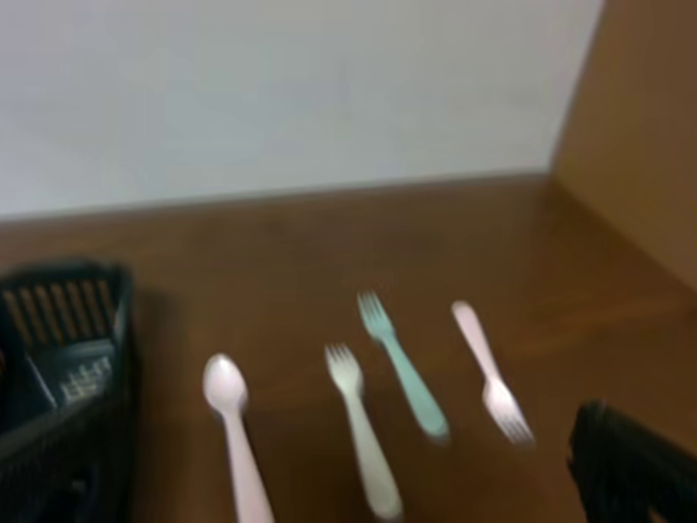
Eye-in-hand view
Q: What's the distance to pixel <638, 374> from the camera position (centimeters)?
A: 43.9 cm
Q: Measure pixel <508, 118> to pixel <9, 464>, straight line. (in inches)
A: 29.0 in
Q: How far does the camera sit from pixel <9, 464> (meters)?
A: 0.068 m
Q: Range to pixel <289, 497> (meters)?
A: 0.335 m
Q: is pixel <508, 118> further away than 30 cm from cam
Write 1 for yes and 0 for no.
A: 1
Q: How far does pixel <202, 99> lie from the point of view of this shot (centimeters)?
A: 57.0 cm
